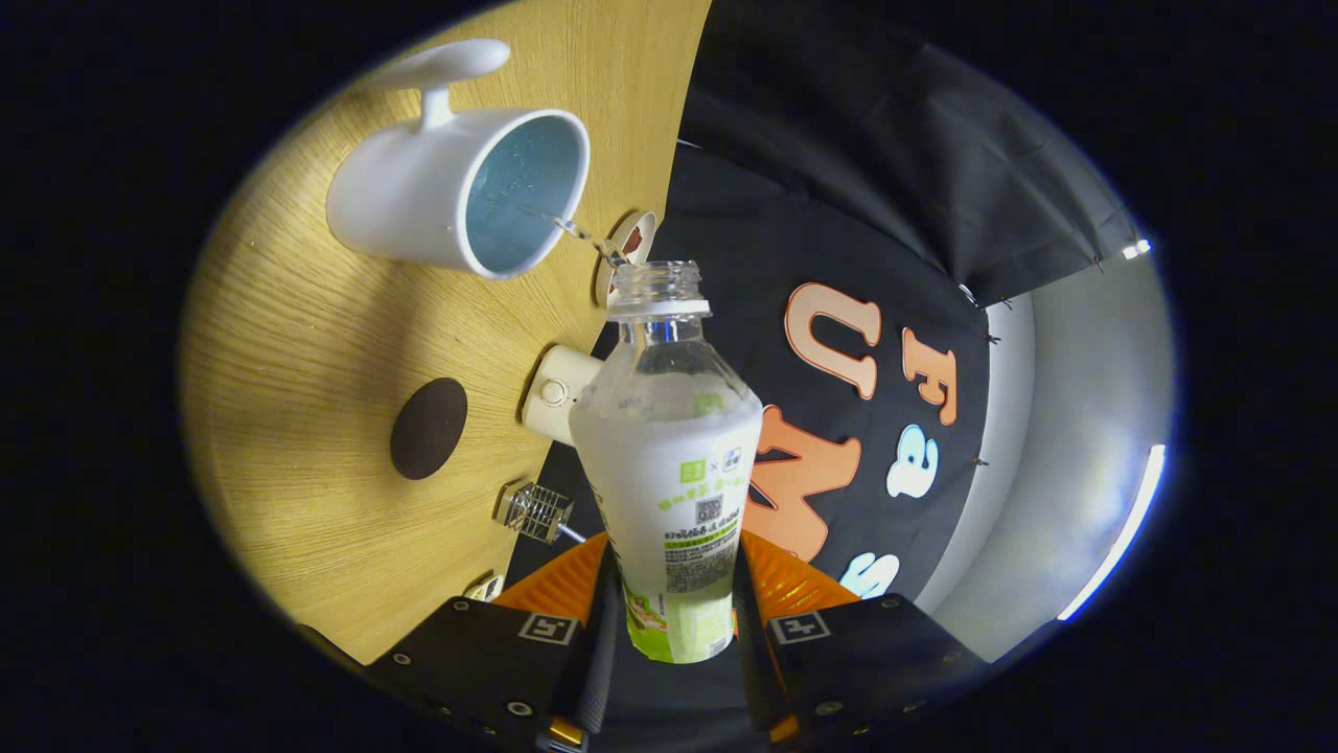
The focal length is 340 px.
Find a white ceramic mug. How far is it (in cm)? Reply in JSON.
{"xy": [447, 186], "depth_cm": 6.4}
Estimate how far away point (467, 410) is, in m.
0.294
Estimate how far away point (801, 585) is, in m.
0.090
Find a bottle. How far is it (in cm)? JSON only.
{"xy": [666, 411], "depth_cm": 8.4}
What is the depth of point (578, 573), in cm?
10.2
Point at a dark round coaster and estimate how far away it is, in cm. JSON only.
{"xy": [430, 425], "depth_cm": 23.4}
